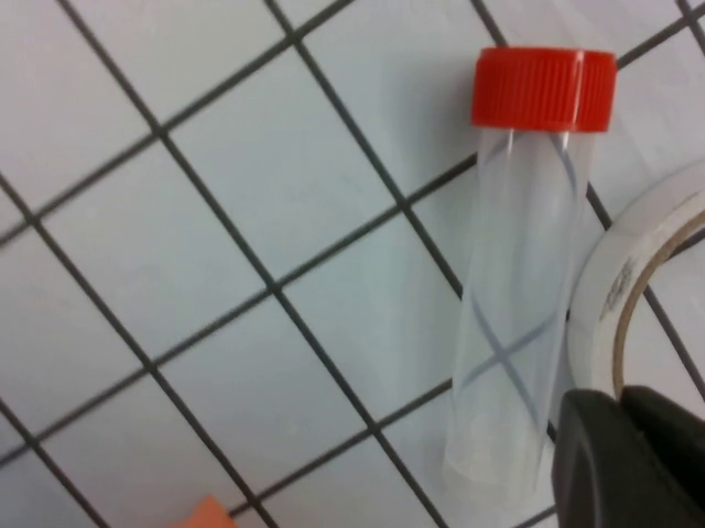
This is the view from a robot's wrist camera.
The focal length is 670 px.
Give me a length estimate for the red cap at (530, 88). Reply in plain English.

The longest measurement of the red cap at (530, 88) is around 28 mm.

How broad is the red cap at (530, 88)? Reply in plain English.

Measured across, the red cap at (530, 88) comes to 16 mm.

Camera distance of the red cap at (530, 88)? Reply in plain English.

The red cap at (530, 88) lies at roughly 135 mm from the camera.

